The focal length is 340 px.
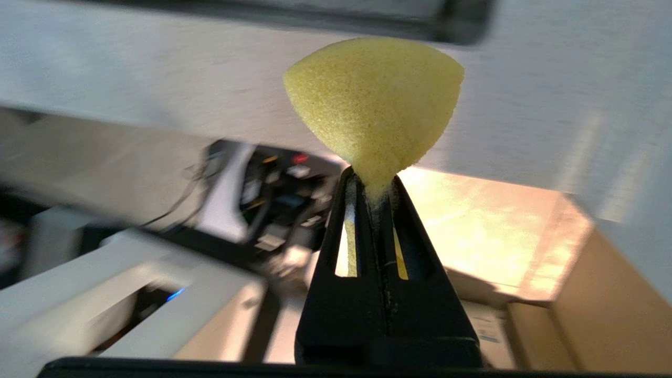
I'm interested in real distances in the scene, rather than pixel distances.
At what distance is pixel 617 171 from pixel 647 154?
2.3cm

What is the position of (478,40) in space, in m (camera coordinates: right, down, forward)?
(0.112, -0.118, 0.266)

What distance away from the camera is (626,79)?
0.850ft

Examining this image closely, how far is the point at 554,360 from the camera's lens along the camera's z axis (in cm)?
108.6

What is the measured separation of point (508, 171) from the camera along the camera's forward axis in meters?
0.297

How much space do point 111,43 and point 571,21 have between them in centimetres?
38.1

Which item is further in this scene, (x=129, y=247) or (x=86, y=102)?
(x=129, y=247)

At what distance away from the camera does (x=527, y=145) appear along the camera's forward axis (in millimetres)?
287

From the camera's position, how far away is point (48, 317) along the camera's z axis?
0.854 ft

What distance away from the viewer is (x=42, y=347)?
236 mm

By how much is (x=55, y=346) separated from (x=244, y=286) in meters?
0.188

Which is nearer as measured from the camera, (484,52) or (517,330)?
(484,52)

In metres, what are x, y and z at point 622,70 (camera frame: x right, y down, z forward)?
(0.220, -0.092, 0.258)

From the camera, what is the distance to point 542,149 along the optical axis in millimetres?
287

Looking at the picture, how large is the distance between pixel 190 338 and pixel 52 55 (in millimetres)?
288

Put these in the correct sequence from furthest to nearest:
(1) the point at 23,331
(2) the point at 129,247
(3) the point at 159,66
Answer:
(2) the point at 129,247
(3) the point at 159,66
(1) the point at 23,331

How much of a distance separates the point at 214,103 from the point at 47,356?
0.226 m

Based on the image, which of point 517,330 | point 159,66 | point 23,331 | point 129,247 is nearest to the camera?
point 23,331

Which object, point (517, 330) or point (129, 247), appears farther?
point (517, 330)

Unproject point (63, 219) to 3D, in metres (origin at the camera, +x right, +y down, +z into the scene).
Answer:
(-0.342, 0.037, 0.419)

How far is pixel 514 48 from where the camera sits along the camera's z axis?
0.263m

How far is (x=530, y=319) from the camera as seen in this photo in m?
1.178
